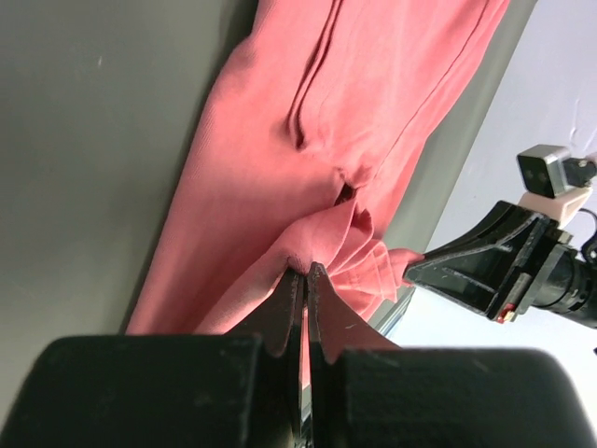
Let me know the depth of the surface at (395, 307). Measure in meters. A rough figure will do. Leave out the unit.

0.71

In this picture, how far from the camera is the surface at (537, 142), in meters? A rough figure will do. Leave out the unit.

0.53

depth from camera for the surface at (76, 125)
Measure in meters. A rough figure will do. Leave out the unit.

0.10

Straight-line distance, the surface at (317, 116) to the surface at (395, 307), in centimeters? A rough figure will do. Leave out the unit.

61

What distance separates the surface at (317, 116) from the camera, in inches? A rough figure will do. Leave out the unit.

6

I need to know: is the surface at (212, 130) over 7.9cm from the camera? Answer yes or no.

Yes.

